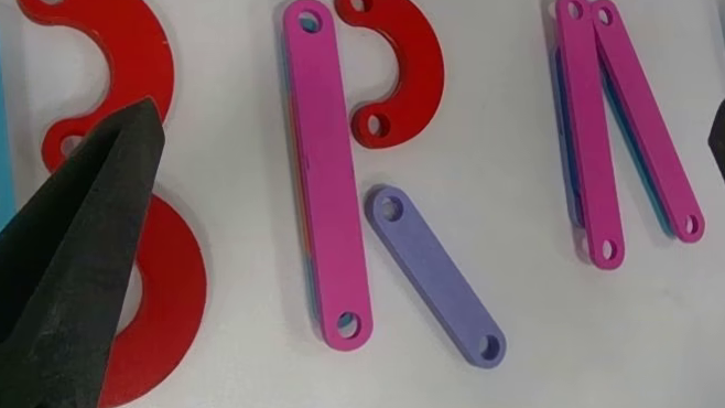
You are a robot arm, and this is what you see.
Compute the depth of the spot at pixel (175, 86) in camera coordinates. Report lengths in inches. 9.9 in.
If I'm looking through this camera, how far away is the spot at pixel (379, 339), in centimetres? 28.0 cm.
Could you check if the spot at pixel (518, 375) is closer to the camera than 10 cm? No.
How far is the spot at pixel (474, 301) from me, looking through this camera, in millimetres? 293 mm.
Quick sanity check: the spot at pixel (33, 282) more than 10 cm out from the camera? No.
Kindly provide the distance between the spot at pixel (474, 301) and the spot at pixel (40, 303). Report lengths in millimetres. 230 mm.
